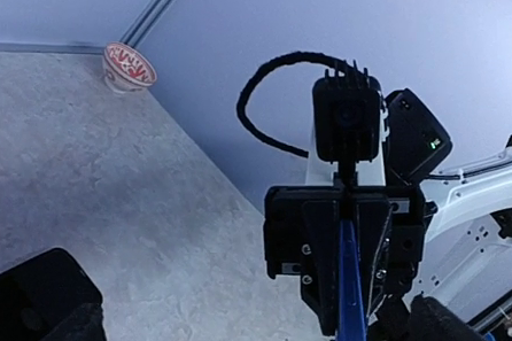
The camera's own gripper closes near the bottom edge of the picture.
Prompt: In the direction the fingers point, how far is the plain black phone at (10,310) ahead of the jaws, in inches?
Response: 4.8 inches.

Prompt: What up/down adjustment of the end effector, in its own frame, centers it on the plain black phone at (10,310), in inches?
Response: 7.1 inches down.

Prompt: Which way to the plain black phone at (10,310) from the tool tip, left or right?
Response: Left.

